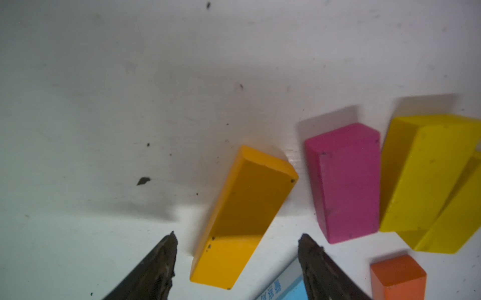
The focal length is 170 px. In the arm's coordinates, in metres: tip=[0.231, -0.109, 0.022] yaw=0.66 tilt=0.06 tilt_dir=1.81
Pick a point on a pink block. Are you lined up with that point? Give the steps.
Pink block: at (343, 153)
Where the gripper would land: (238, 241)
Gap right in the picture: about 0.048 m
Gap up in the picture: about 0.052 m
Picture right, in the arm's axes = (cos(yaw), sin(yaw)) = (cos(0.66), sin(0.66)) = (0.790, 0.613)
Picture up, in the arm's axes = (-sin(yaw), cos(yaw)) = (-0.613, 0.790)
Move = gap right * picture right + gap up * picture up = 0.048 * (0.790, 0.613) + 0.052 * (-0.613, 0.790) = (0.006, 0.071) m
New position = tip + move = (0.231, -0.109) + (0.006, 0.071) = (0.237, -0.038) m
Length of the move = sqrt(0.006^2 + 0.071^2) = 0.071 m
Lined up (within 0.02 m)? 0.071 >= 0.02, so no
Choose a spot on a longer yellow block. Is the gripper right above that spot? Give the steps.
Longer yellow block: at (263, 177)
Where the gripper would land: (238, 241)
Gap right in the picture: about 0.012 m
Gap up in the picture: about 0.040 m
Picture right, in the arm's axes = (cos(yaw), sin(yaw)) = (cos(0.66), sin(0.66)) = (0.790, 0.613)
Picture up, in the arm's axes = (-sin(yaw), cos(yaw)) = (-0.613, 0.790)
Move = gap right * picture right + gap up * picture up = 0.012 * (0.790, 0.613) + 0.040 * (-0.613, 0.790) = (-0.015, 0.039) m
New position = tip + move = (0.231, -0.109) + (-0.015, 0.039) = (0.216, -0.070) m
Length of the move = sqrt((-0.015)^2 + 0.039^2) = 0.042 m
Lined up (within 0.02 m)? 0.042 >= 0.02, so no
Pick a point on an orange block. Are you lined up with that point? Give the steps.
Orange block: at (398, 276)
Where the gripper would land: (238, 241)
Gap right in the picture: about 0.117 m
Gap up in the picture: about -0.045 m
Picture right, in the arm's axes = (cos(yaw), sin(yaw)) = (cos(0.66), sin(0.66)) = (0.790, 0.613)
Picture up, in the arm's axes = (-sin(yaw), cos(yaw)) = (-0.613, 0.790)
Move = gap right * picture right + gap up * picture up = 0.117 * (0.790, 0.613) + (-0.045) * (-0.613, 0.790) = (0.120, 0.036) m
New position = tip + move = (0.231, -0.109) + (0.120, 0.036) = (0.351, -0.073) m
Length of the move = sqrt(0.120^2 + 0.036^2) = 0.125 m
Lined up (within 0.02 m)? 0.125 >= 0.02, so no
